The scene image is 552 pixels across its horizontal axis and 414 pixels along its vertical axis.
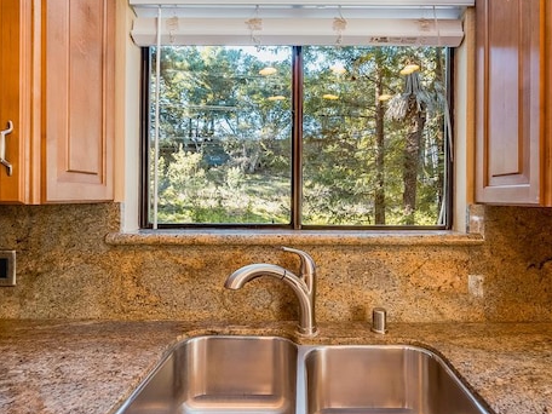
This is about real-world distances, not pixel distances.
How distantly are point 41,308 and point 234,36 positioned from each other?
3.54 ft

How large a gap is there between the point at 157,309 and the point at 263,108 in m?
0.78

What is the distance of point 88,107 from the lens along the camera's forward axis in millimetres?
1028

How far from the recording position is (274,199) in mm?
1336

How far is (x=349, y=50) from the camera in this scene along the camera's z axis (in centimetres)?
130

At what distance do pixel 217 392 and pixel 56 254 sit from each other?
2.19 ft

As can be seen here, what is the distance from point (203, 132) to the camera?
1.35 m

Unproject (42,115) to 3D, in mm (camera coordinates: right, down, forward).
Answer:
(-526, -209, 853)

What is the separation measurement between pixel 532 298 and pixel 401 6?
3.41 feet

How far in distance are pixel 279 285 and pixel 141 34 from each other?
0.95 metres

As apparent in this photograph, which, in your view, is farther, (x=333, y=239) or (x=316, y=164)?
(x=316, y=164)

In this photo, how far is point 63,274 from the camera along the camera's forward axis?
3.92ft

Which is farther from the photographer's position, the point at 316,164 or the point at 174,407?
the point at 316,164

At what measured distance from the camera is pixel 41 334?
3.49ft

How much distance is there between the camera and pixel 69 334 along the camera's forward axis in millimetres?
1057

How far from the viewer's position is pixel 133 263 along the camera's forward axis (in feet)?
3.88

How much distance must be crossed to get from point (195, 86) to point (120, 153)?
368 millimetres

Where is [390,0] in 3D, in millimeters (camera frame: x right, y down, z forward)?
(380, -681, 1142)

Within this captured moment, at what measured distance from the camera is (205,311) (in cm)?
116

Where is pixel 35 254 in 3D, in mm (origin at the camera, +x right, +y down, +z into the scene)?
(-755, 151, 1195)
